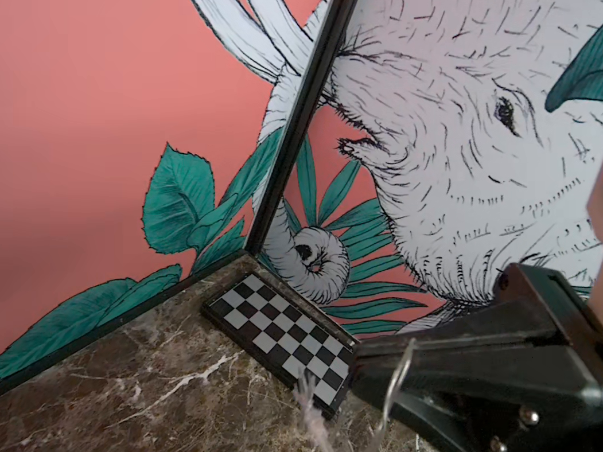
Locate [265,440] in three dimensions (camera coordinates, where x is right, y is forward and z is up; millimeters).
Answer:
(-53, 545, -295)

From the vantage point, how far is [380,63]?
2.221 ft

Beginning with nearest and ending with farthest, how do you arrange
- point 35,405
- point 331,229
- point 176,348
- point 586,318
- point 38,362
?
point 586,318, point 35,405, point 38,362, point 176,348, point 331,229

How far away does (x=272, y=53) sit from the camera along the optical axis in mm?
631

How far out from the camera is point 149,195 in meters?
0.57

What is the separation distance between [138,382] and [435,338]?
1.706 ft

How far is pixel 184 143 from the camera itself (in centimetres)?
57.6

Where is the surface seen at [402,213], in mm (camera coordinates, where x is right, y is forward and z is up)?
(190, 722, 20)

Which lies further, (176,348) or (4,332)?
(176,348)

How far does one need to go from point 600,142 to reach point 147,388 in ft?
2.36

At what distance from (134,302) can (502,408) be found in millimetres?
644

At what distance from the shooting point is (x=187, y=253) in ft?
2.41

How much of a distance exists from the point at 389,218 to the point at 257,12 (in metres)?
0.39

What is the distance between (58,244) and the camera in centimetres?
48.2

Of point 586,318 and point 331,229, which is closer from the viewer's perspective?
point 586,318

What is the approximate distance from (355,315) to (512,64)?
1.714ft

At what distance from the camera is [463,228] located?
2.190 feet

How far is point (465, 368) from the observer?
0.13 m

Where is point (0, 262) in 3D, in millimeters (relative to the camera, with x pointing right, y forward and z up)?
(-326, 430, -39)

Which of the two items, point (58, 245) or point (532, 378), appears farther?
point (58, 245)

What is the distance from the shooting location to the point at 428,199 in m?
0.69

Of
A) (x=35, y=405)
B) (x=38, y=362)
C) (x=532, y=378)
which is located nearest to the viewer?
(x=532, y=378)

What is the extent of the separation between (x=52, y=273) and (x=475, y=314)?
51.3cm
